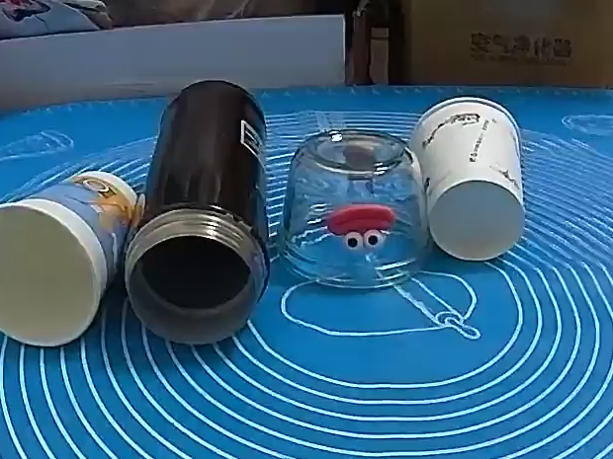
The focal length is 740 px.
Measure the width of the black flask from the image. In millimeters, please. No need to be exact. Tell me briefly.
About 55 millimeters across.
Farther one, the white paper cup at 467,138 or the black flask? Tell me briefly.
The white paper cup is further.
